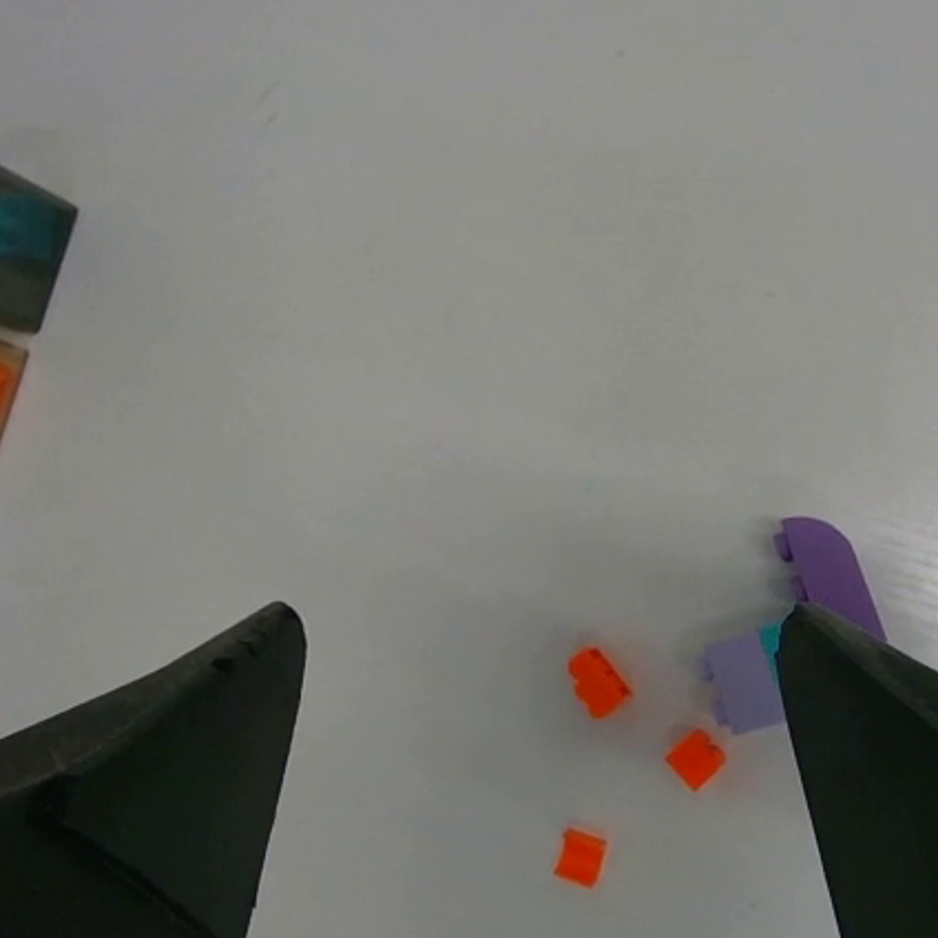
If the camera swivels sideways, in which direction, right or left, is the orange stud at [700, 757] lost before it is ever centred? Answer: left
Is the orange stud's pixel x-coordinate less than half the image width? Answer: no
